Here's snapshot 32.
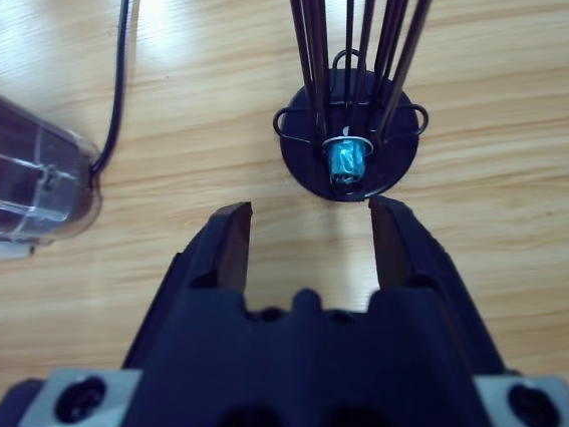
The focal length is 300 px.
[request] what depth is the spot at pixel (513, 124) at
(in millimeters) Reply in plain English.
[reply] The camera sees the spot at pixel (513, 124) at a depth of 225 mm.
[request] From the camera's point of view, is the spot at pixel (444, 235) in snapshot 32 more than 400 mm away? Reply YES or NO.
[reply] NO
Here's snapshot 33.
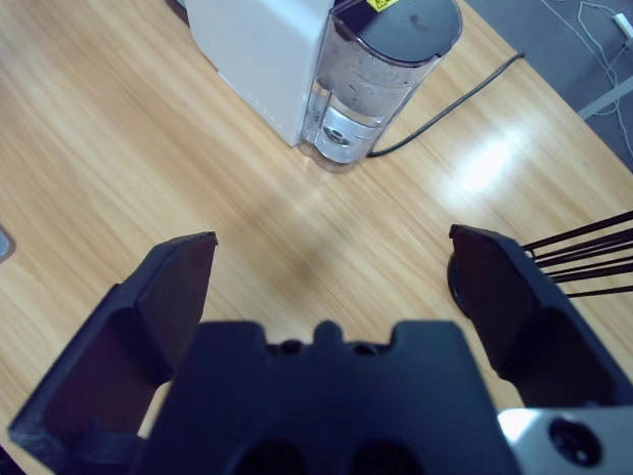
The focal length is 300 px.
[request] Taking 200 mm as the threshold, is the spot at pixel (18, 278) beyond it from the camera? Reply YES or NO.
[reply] YES
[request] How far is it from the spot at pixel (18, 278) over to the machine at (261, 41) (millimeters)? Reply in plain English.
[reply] Between the spot at pixel (18, 278) and the machine at (261, 41), the distance is 301 mm.
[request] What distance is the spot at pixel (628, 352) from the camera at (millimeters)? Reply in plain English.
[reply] Looking through the camera, the spot at pixel (628, 352) is about 382 mm away.
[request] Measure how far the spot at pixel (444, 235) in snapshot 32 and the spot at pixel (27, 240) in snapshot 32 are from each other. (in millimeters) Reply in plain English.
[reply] The spot at pixel (27, 240) in snapshot 32 lies at a distance from the spot at pixel (444, 235) in snapshot 32 of about 333 mm.
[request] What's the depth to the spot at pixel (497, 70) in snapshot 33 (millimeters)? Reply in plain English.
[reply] The spot at pixel (497, 70) in snapshot 33 has a depth from the camera of 461 mm.
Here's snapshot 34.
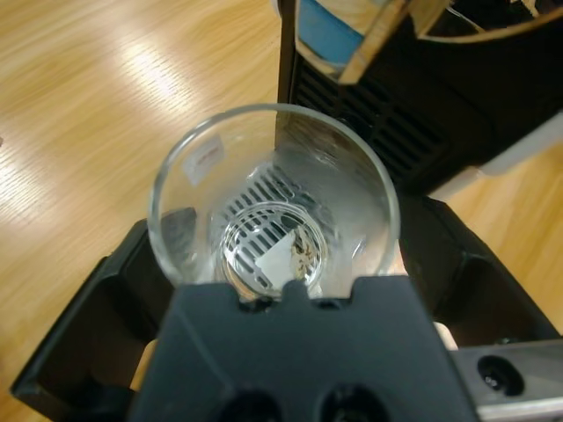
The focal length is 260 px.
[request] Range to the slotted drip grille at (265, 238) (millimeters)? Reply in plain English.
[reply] The slotted drip grille at (265, 238) has a depth from the camera of 147 mm.
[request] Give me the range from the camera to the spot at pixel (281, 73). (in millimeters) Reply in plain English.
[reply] Measured from the camera, the spot at pixel (281, 73) is 113 mm away.
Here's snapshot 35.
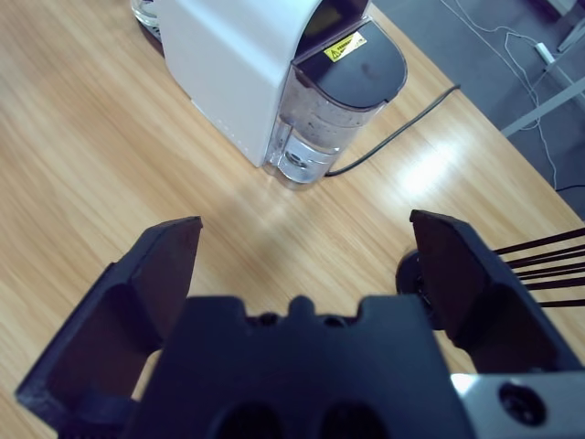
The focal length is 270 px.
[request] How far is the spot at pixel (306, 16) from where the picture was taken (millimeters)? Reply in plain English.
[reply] The spot at pixel (306, 16) lies at roughly 178 mm from the camera.
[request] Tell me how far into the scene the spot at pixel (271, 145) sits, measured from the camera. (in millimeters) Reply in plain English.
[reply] The camera sees the spot at pixel (271, 145) at a depth of 307 mm.
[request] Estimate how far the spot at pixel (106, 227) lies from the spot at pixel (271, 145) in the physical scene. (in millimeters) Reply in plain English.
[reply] The vector from the spot at pixel (271, 145) to the spot at pixel (106, 227) has a length of 199 mm.
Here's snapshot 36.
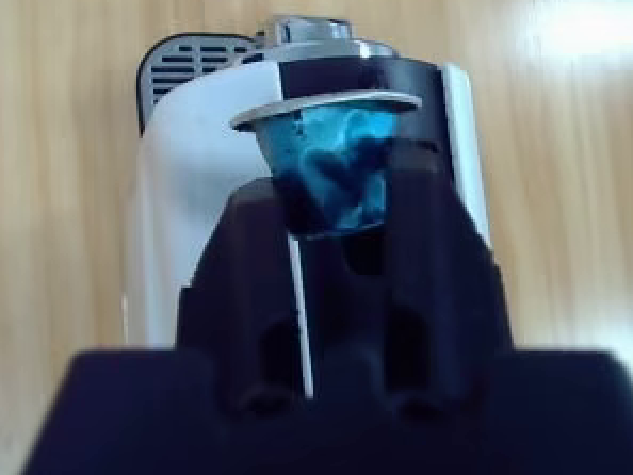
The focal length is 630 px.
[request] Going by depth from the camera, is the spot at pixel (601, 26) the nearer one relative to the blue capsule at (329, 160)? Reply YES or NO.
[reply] NO
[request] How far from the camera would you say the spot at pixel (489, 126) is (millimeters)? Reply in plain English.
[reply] Relative to the camera, the spot at pixel (489, 126) sits at a depth of 440 mm.
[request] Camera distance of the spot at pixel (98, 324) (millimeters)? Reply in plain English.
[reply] From the lens, the spot at pixel (98, 324) is about 345 mm away.
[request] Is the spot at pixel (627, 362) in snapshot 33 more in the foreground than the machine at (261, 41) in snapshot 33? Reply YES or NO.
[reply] NO
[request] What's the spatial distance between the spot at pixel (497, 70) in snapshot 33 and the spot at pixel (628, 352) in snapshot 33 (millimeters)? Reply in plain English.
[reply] The Euclidean distance from the spot at pixel (497, 70) in snapshot 33 to the spot at pixel (628, 352) in snapshot 33 measures 442 mm.
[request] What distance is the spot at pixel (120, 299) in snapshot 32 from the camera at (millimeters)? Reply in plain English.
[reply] Along the camera's viewing axis, the spot at pixel (120, 299) in snapshot 32 is 253 mm out.
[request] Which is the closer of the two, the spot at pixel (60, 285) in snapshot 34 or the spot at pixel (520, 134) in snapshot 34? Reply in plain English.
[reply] Depth-wise, of the spot at pixel (60, 285) in snapshot 34 and the spot at pixel (520, 134) in snapshot 34, the nearer is the spot at pixel (520, 134) in snapshot 34.
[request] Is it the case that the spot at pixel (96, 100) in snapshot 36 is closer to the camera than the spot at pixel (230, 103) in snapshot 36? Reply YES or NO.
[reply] NO
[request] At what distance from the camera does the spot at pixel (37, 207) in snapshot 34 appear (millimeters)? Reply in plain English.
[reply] The range from the camera to the spot at pixel (37, 207) in snapshot 34 is 174 mm.
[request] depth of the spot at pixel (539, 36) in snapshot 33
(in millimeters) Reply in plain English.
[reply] The range from the camera to the spot at pixel (539, 36) in snapshot 33 is 1741 mm.
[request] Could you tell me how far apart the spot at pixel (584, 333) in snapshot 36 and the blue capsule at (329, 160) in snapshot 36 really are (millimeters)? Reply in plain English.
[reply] The spot at pixel (584, 333) in snapshot 36 and the blue capsule at (329, 160) in snapshot 36 are 405 mm apart.
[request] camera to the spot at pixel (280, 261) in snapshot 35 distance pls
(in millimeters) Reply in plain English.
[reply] The distance between the camera and the spot at pixel (280, 261) in snapshot 35 comes out to 331 mm.
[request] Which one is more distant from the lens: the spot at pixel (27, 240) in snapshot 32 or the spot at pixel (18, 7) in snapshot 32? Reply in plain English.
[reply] Comparing the spot at pixel (18, 7) in snapshot 32 and the spot at pixel (27, 240) in snapshot 32, the more distant object is the spot at pixel (18, 7) in snapshot 32.
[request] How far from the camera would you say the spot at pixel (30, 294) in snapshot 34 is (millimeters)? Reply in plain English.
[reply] The camera is separated from the spot at pixel (30, 294) in snapshot 34 by 157 mm.
